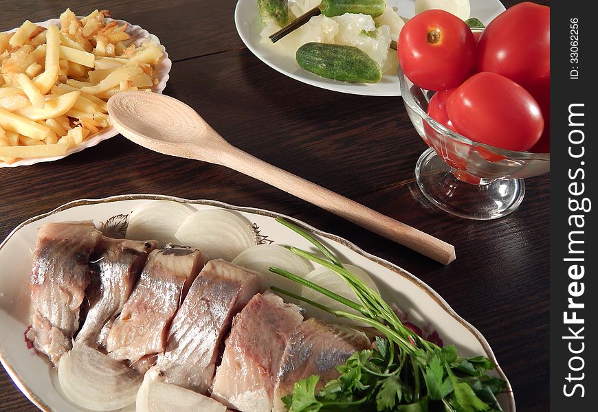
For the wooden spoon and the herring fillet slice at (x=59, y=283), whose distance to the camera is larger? wooden spoon
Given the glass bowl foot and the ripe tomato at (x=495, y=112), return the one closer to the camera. ripe tomato
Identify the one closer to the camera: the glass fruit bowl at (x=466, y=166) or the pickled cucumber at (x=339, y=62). glass fruit bowl
